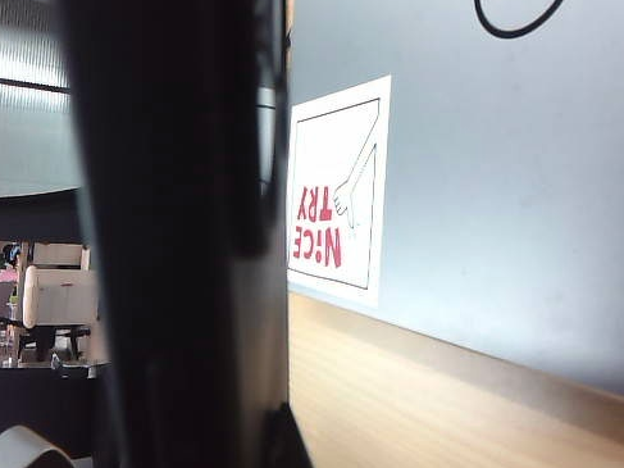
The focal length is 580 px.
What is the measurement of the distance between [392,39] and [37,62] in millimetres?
4361

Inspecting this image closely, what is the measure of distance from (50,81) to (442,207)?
14.509ft

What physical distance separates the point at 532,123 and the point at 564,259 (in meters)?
0.039

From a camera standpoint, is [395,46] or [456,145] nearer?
[456,145]

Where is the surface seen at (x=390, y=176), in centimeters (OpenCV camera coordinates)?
(3.0, -2.2, 22.3)

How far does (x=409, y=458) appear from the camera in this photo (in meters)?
0.238

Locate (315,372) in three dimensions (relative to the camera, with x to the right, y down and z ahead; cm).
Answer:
(0.2, 7.3, 31.1)

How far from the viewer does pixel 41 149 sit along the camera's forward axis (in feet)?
13.885

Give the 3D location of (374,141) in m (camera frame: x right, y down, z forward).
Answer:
(0.025, -0.037, 0.233)

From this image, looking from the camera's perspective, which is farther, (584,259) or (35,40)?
(35,40)

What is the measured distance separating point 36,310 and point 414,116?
15.791 feet

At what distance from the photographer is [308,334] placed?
1.052 feet

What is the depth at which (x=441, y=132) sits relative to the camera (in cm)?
19.6

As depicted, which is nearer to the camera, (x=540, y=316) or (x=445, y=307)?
(x=540, y=316)

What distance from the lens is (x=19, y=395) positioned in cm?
240.1

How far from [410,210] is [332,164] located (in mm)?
64

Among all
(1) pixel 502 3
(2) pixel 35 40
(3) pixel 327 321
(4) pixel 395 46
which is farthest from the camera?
(2) pixel 35 40

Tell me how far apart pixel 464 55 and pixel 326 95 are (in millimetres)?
95

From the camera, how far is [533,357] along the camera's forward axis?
6.33 inches

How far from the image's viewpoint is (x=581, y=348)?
0.148 metres

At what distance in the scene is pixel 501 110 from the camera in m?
0.173

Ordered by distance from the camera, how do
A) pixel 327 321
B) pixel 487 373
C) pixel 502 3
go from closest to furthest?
pixel 502 3 → pixel 487 373 → pixel 327 321

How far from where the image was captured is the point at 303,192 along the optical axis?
0.290 metres
